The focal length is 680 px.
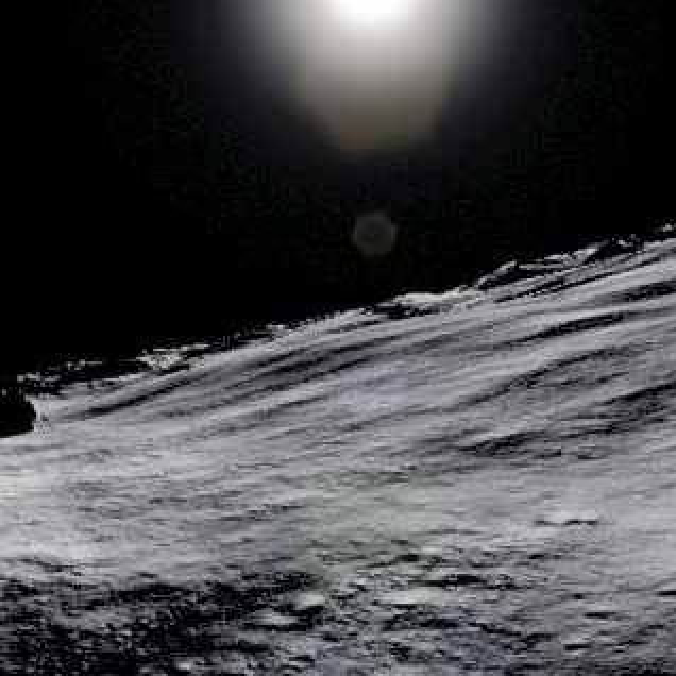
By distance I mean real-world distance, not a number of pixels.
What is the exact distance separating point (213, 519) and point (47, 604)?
842cm

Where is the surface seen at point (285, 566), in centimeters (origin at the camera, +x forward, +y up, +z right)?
(2589, -850, -184)

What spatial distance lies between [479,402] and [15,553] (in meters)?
28.5

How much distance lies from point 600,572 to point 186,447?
4458cm

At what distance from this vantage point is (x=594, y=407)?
1491 inches

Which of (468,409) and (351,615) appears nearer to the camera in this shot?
(351,615)

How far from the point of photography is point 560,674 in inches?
603

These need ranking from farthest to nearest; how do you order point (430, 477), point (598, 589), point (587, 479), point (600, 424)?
point (600, 424) > point (430, 477) > point (587, 479) > point (598, 589)

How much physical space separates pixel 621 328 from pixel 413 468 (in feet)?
120

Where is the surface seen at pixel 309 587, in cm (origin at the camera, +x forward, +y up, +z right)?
(2357, -846, -88)

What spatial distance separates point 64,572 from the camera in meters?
29.9

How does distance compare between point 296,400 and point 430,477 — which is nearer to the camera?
point 430,477

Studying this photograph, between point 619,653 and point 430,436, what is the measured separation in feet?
81.3

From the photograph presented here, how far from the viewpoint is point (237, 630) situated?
21.9 metres

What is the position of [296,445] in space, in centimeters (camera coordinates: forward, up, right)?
(4787, -748, -271)

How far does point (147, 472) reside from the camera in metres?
49.0

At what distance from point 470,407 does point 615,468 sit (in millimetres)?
18425

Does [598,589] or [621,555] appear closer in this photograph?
[598,589]

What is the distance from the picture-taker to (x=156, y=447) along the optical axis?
62758 millimetres

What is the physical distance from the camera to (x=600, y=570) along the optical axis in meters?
19.3

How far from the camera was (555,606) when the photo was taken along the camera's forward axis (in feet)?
59.6

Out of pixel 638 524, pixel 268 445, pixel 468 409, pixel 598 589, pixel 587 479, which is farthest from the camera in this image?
pixel 268 445

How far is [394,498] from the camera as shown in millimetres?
30518
